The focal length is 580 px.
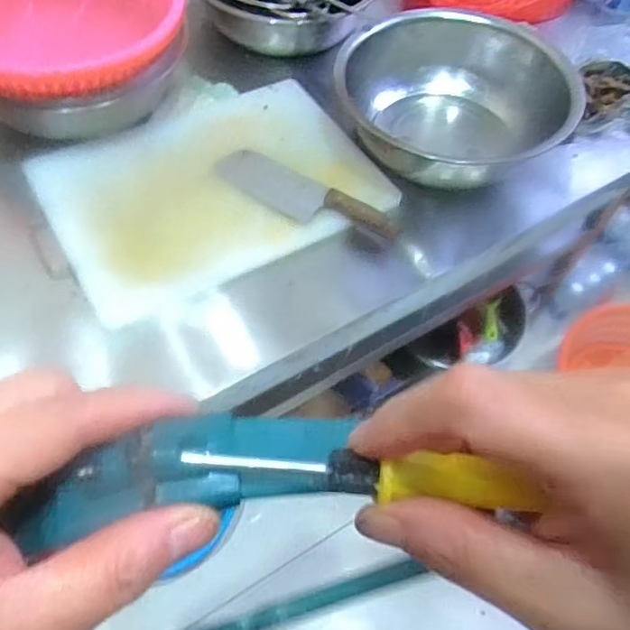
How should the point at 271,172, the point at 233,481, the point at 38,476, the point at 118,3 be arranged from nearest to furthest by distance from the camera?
the point at 38,476, the point at 233,481, the point at 271,172, the point at 118,3

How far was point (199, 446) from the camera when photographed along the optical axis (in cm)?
17.4

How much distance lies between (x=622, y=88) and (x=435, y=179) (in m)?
0.388

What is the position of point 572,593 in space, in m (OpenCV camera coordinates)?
(0.066, 0.071, 0.149)

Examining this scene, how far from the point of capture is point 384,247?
0.792 m

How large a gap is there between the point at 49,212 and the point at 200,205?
20.5 centimetres

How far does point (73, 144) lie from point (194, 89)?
0.785ft

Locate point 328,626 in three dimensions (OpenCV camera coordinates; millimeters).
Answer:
(27, 652, 1216)

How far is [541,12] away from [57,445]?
1302 millimetres

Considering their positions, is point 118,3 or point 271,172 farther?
point 118,3

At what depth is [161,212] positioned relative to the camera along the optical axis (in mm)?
824

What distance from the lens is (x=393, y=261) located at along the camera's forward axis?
2.614ft

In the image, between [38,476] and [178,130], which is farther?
[178,130]

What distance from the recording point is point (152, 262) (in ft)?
2.566

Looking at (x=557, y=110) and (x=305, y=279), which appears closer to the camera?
(x=305, y=279)

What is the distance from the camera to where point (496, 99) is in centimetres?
96.2

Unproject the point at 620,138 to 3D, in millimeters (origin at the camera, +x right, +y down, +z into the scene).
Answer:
(524, -303, 999)

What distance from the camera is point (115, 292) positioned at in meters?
0.748

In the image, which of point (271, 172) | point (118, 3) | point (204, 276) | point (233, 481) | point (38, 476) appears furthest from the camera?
point (118, 3)

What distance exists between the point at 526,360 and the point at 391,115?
107.6 centimetres

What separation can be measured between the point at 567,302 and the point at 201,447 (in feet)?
5.534

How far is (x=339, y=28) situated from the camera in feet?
3.432

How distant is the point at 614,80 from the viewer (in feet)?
3.279
